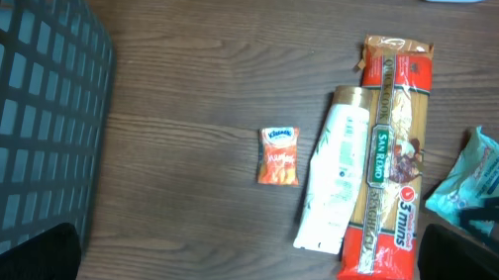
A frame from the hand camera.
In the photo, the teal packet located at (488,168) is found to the right of the gripper.
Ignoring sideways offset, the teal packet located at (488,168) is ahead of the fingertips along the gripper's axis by 26 centimetres.
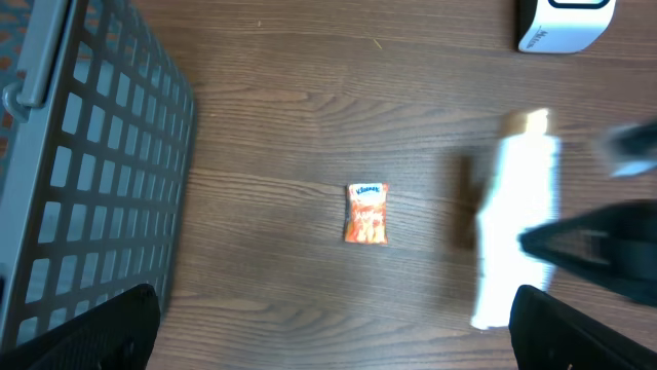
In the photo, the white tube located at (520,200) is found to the right of the gripper.
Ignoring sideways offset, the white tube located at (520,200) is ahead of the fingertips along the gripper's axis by 20 centimetres.
